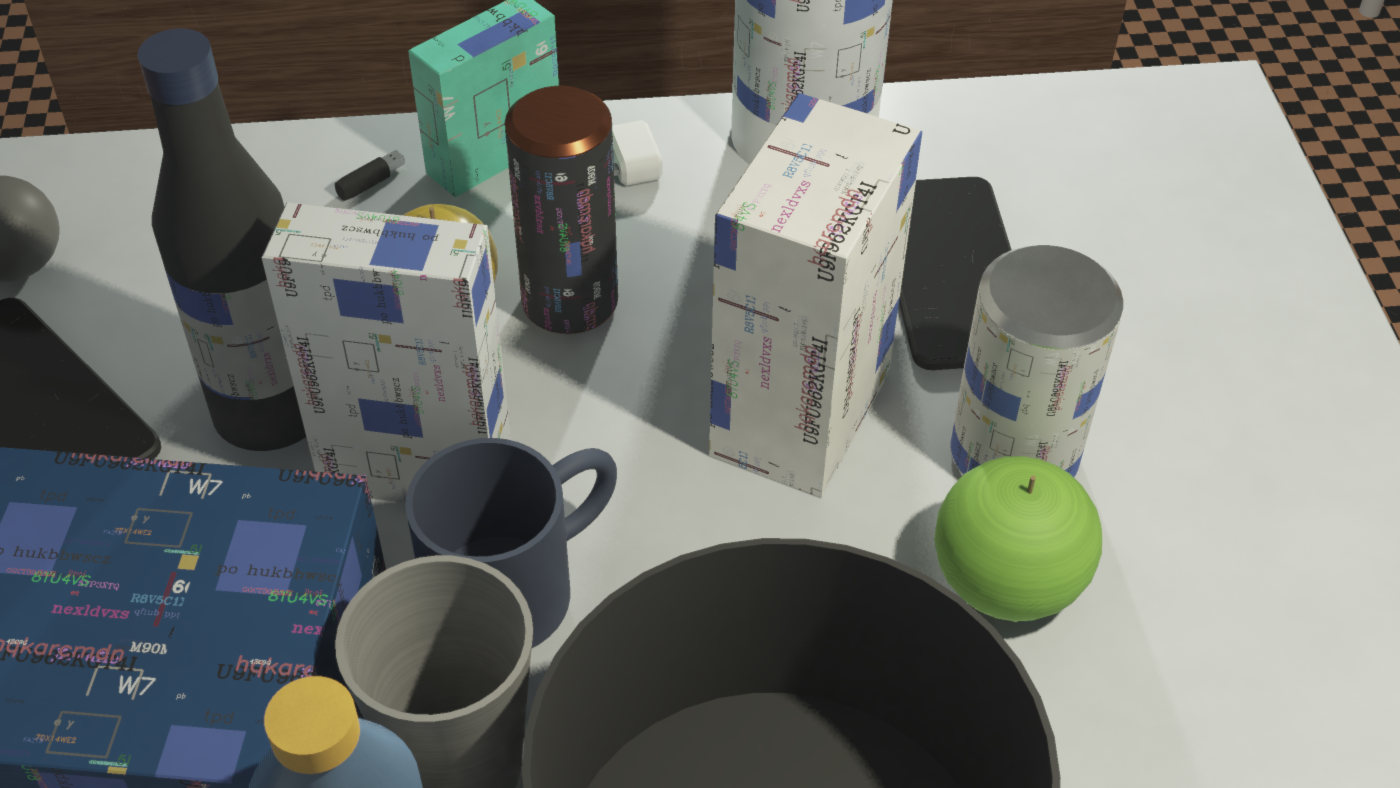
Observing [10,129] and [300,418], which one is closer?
[300,418]

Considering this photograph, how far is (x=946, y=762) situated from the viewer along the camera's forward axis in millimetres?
769

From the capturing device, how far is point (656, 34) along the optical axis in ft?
4.428

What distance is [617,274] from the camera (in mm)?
945

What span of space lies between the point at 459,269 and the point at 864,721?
271mm

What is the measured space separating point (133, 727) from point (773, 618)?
0.265 metres

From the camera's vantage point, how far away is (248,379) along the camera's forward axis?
850 mm

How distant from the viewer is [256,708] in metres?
0.686

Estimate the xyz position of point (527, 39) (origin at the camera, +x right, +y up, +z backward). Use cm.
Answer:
(-9.7, 19.9, -98.0)

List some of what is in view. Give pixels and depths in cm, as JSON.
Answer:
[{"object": "bottle", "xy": [218, 246], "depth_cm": 78.5}, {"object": "can", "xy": [563, 207], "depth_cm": 87.2}]

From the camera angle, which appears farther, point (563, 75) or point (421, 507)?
point (563, 75)

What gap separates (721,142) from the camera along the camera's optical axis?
1.051 meters

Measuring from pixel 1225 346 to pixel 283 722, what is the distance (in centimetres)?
57.3

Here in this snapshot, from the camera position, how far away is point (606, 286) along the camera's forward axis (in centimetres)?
93.0

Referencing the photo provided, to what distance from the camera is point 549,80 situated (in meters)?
1.013

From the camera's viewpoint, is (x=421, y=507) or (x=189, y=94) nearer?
(x=189, y=94)

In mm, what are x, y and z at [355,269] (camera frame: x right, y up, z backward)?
(-147, 53, -747)

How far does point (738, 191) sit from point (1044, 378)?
16.5 cm
